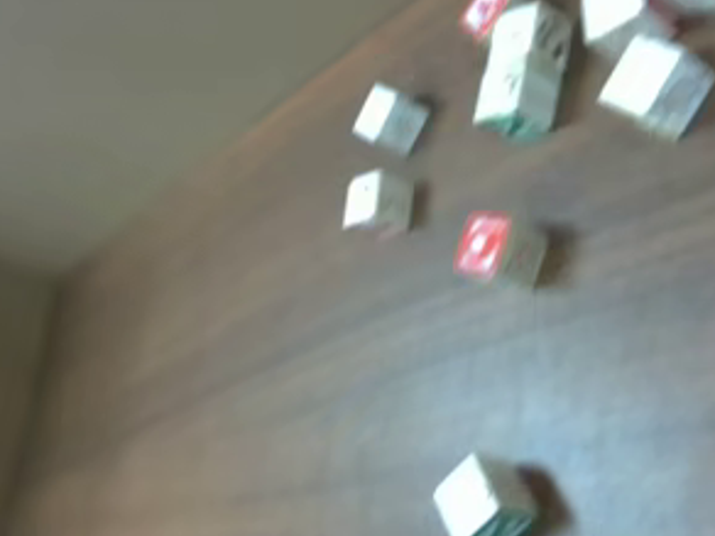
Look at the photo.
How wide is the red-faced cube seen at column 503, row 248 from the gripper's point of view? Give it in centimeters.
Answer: 4.1
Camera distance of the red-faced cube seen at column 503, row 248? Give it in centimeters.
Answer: 38.5
